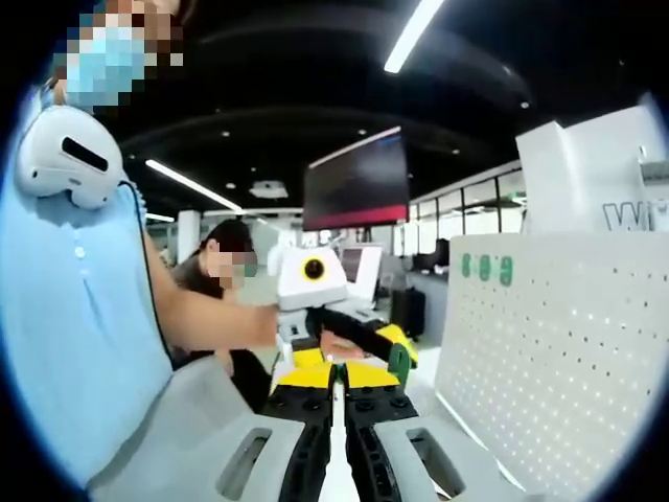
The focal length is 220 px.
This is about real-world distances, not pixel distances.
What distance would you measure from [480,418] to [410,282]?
9.010 ft

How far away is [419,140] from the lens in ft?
8.866

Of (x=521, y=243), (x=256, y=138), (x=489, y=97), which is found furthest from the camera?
(x=256, y=138)

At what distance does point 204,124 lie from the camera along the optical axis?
2064 millimetres

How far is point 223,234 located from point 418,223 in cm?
510.3

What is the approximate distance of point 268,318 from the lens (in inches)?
11.93

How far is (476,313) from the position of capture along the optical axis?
32.9cm

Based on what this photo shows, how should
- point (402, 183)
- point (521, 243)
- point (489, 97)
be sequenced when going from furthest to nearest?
point (489, 97) > point (402, 183) > point (521, 243)

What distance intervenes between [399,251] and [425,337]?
3.091m

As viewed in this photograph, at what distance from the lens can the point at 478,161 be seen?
3006 mm

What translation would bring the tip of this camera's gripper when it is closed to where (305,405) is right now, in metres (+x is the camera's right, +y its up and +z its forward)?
(-0.023, 0.004, -0.063)

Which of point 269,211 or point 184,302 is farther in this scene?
point 269,211

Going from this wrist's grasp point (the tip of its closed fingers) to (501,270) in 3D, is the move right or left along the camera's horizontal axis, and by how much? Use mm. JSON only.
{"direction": "right", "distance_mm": 237}

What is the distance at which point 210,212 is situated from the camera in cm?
532.5

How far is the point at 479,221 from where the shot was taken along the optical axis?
3.668 m

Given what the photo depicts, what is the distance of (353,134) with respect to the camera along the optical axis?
8.619ft

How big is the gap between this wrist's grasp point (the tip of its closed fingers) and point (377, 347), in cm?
8.7

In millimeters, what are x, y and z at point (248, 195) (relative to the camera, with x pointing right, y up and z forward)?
(-2152, 1539, 4868)

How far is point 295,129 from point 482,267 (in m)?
2.875

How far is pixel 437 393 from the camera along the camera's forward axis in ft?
1.368

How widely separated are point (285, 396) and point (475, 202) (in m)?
4.733

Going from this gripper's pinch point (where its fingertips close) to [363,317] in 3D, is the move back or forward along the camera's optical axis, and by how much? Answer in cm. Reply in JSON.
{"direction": "forward", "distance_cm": 10.0}

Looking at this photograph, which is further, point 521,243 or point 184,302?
point 184,302

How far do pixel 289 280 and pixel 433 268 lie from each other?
285.1 centimetres

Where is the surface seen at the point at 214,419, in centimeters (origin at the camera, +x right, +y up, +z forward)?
(-19.7, -25.7, 24.4)

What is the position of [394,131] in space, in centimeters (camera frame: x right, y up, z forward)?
(19.8, 44.7, 66.6)

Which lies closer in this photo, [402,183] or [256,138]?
[402,183]
